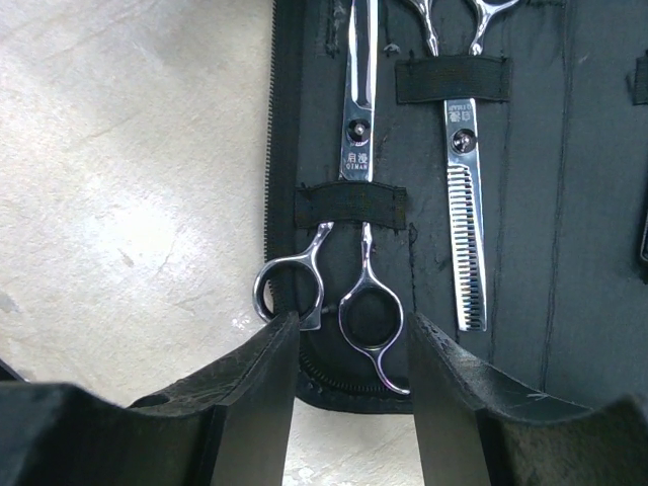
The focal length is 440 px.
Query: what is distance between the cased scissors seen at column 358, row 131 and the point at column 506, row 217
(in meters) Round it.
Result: About 0.06m.
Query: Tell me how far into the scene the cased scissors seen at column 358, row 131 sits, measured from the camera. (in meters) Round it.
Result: About 0.16m.
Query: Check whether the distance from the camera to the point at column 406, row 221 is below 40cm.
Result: Yes.
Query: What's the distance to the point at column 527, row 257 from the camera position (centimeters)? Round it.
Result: About 16cm.
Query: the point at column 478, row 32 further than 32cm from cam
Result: No.
